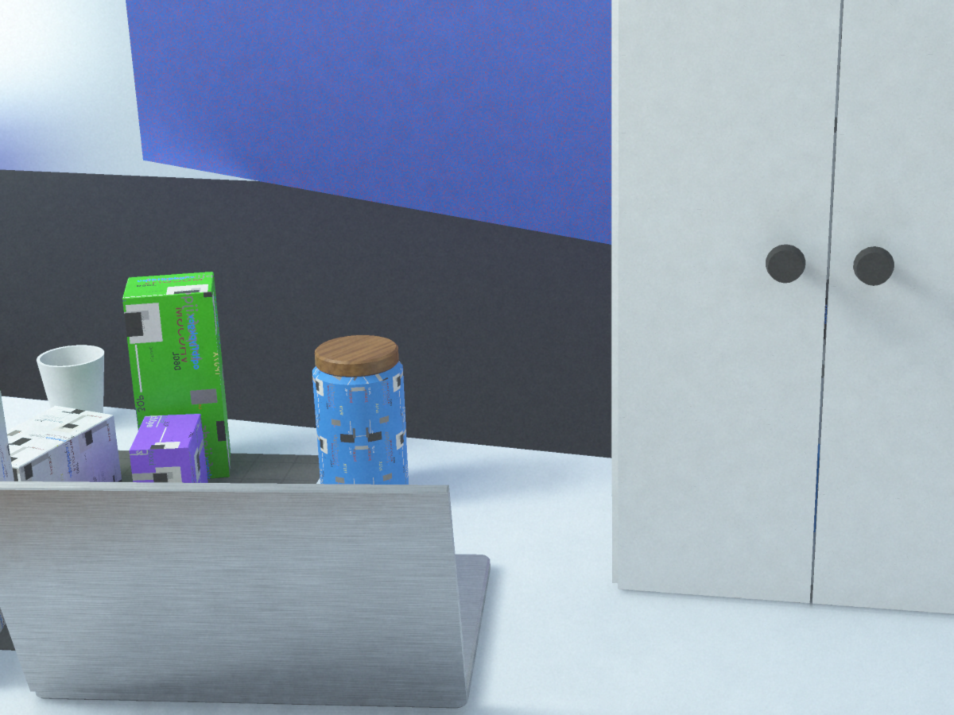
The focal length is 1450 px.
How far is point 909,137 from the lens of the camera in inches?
39.02

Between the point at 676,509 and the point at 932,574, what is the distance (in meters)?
0.197

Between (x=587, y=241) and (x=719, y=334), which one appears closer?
(x=719, y=334)

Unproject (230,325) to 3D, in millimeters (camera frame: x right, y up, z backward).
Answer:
(-740, 97, -4340)

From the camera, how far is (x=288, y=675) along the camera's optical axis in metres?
0.998

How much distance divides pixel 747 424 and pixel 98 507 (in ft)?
1.559

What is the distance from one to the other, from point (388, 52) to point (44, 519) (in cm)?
476.9

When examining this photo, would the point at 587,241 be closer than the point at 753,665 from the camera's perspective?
No

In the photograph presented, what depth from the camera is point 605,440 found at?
341.5cm

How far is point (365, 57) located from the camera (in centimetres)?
561.1

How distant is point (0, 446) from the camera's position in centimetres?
113.8

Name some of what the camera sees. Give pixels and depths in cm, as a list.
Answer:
- jar (360, 411): 127.1 cm
- box (179, 356): 134.3 cm

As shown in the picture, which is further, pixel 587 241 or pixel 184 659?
pixel 587 241

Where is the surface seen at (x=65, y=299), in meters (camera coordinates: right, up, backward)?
(-1.322, 0.188, -4.652)

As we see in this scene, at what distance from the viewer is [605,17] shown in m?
4.827

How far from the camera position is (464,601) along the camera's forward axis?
112.3cm

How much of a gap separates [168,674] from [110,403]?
9.309 feet

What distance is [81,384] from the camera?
1484 mm
